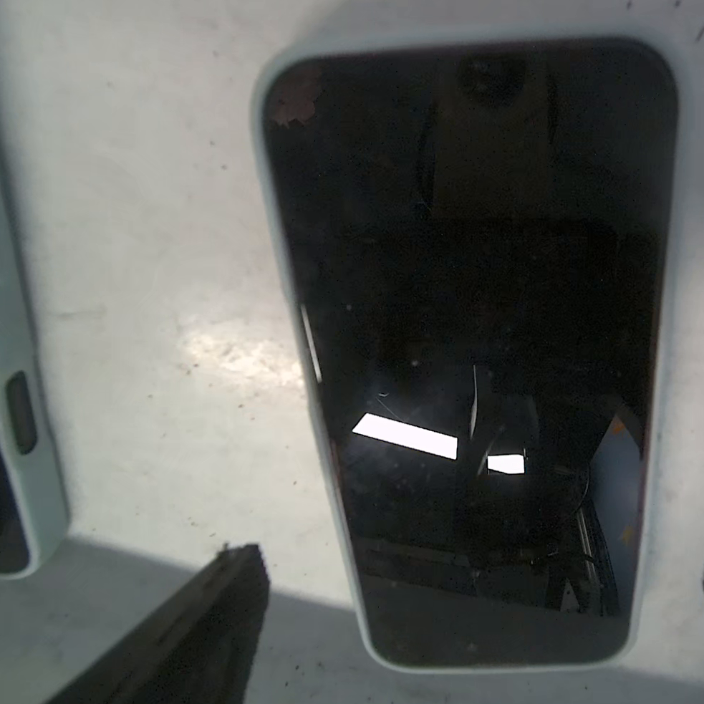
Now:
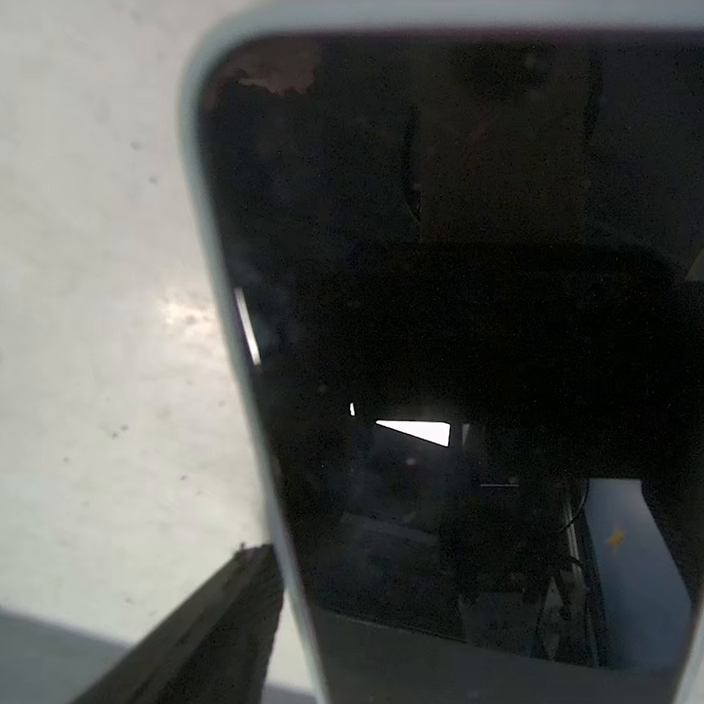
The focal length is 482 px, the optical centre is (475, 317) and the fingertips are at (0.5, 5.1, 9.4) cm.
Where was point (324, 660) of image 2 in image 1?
[361, 578]
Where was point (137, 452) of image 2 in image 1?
[205, 385]
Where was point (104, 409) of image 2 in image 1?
[181, 350]
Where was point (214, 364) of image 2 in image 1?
[267, 307]
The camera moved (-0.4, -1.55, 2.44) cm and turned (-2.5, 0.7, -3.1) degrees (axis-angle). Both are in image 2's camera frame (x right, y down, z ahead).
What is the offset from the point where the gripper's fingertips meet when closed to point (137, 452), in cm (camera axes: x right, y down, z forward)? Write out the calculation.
Same point in image 1: (205, 385)
Lens distortion: small
Corrected for the turn = (205, 385) rotated by (2.5, -0.7, 3.1) degrees = (196, 349)
Disparity in y = 349 - 452 = -103 px
Pixels from centre = 349 - 317 = 32 px
Depth = (focal length * move down - pixels from centre * move ahead) / disparity = (482 * (-1.55) - 32 * 2.44) / (-103) = (-747.1 - 78.08) / (-103) = -825.18 / (-103) = 8.0 cm
Right of the camera = (x - centre x) * depth / focal length = (137 - 475) * 8.0 / 482 = -5.6 cm
Down from the camera = (y - centre y) * depth / focal length = (452 - 317) * 8.0 / 482 = 2.2 cm
Offset = (right, down, depth) - fingertips = (-5.6, 2.2, 8.0) - (0.5, 5.1, 9.4) = (-6.1, -2.9, -1.4) cm
Between the fingers? no
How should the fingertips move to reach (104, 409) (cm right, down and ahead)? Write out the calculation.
Same point in image 1: (181, 350)
Lens distortion: small
Corrected for the turn = (181, 350) rotated by (2.5, -0.7, 3.1) degrees = (172, 313)
Disparity in y = 313 - 409 = -96 px
Pixels from centre = 313 - 317 = -4 px
Depth = (focal length * move down - pixels from centre * move ahead) / disparity = (482 * (-1.55) - (-4) * 2.44) / (-96) = (-747.1 - (-9.76)) / (-96) = -737.34 / (-96) = 7.7 cm
Right of the camera = (x - centre x) * depth / focal length = (104 - 475) * 7.7 / 482 = -5.9 cm
Down from the camera = (y - centre y) * depth / focal length = (409 - 317) * 7.7 / 482 = 1.5 cm
Offset = (right, down, depth) - fingertips = (-5.9, 1.5, 7.7) - (0.5, 5.1, 9.4) = (-6.4, -3.6, -1.7) cm
Between the fingers? no
